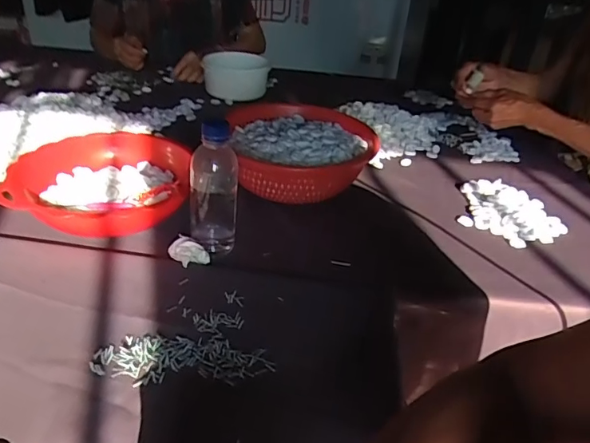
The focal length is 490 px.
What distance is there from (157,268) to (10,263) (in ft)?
0.55

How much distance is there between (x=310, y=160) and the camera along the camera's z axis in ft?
2.33

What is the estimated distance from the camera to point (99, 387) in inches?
17.56

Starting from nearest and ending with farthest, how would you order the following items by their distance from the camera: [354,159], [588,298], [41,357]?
[41,357] → [588,298] → [354,159]

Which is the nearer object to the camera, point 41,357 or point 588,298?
point 41,357

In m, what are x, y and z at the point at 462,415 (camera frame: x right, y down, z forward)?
(0.114, 0.132, 0.335)

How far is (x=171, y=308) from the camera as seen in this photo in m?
0.53

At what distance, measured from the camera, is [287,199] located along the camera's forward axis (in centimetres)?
73.6

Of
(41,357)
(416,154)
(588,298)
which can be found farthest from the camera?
(416,154)

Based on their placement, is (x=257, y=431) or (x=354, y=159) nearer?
(x=257, y=431)

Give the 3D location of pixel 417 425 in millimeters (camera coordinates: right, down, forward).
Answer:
(83, 137, 331)

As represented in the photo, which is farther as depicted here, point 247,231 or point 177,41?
point 177,41

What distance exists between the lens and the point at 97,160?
74.0 centimetres

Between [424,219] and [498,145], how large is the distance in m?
0.36

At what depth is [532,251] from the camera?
714 mm

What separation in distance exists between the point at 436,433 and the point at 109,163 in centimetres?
60.8

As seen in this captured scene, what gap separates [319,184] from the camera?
2.320ft

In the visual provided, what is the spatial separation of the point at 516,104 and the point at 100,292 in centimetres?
76.2

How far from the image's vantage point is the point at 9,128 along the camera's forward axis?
87.0 cm

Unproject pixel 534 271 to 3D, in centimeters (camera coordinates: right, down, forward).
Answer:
(32.5, 6.8, 66.5)

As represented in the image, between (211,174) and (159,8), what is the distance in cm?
93.2

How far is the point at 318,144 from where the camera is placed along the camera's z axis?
0.74 meters

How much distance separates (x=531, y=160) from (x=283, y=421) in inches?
31.73
